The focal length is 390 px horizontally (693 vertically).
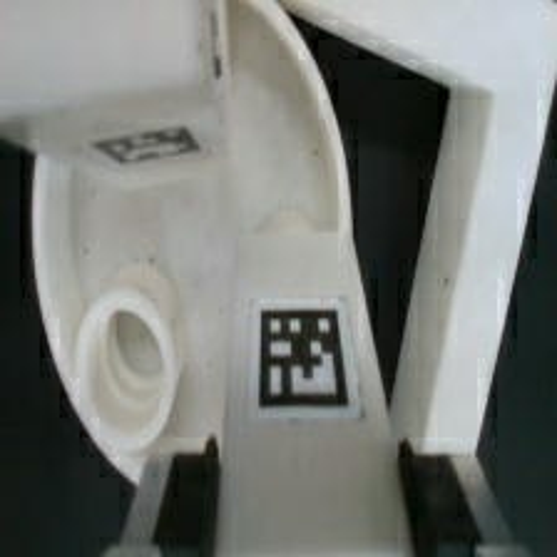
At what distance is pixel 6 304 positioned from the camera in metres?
0.154

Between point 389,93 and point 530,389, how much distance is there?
103 millimetres

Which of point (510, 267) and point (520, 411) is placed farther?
point (520, 411)

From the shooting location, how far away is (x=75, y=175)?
148 millimetres

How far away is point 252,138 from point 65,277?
7.6cm

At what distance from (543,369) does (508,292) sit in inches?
2.40

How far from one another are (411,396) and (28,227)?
0.152m

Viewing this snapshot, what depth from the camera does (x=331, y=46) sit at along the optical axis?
14.9 centimetres

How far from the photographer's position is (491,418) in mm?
180

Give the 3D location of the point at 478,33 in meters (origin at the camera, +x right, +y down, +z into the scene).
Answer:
(0.061, -0.042, 0.123)

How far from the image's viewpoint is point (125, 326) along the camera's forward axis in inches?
6.30

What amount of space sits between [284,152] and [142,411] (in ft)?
0.264

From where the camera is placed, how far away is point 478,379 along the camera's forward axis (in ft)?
0.464

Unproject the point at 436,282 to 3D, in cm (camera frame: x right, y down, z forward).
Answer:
(5.8, 0.2, 14.7)

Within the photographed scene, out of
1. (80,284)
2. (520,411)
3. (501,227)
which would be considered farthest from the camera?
(520,411)

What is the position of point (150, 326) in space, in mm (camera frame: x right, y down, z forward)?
(-49, 11, 145)

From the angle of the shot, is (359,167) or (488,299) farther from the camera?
(359,167)

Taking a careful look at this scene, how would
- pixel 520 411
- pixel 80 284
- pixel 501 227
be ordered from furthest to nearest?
pixel 520 411 → pixel 80 284 → pixel 501 227

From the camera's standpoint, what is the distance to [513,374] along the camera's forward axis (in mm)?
177

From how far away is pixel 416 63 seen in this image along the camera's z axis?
12.6 centimetres

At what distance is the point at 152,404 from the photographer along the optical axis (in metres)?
0.157

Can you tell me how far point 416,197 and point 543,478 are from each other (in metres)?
0.103
